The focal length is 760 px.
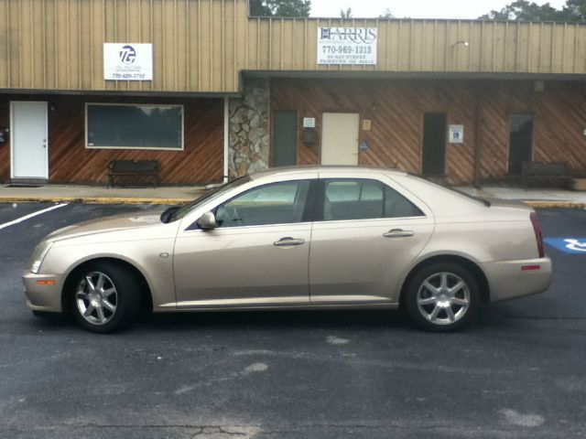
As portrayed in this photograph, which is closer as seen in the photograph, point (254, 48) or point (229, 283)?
point (229, 283)

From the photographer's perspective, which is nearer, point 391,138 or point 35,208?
point 35,208

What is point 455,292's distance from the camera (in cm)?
663

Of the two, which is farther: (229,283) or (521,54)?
(521,54)

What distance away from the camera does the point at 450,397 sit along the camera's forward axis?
16.9 feet

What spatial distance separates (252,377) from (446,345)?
1.78m

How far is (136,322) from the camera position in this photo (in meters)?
7.01

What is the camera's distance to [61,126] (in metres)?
19.8

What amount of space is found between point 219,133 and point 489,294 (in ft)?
45.5

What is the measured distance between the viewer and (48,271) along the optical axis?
6566mm

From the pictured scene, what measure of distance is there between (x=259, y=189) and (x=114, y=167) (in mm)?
13438

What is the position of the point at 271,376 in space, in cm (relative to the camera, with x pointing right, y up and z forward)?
(-16, -115, 555)

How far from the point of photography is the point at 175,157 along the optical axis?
19859mm

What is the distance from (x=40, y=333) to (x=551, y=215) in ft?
37.2

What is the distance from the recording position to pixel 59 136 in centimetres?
1980

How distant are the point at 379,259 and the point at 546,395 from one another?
6.23ft

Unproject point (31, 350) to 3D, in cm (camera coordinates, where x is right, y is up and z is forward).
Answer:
(-212, -107, 617)

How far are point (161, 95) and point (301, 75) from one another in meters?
3.55

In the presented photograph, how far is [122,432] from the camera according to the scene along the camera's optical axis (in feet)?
14.9

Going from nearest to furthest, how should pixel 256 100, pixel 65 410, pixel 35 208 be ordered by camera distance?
pixel 65 410 → pixel 35 208 → pixel 256 100

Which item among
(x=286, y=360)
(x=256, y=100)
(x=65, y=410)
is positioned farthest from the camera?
(x=256, y=100)

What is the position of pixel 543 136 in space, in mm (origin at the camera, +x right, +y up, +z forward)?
(6621, 2191, 20078)

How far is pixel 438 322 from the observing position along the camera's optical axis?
666cm
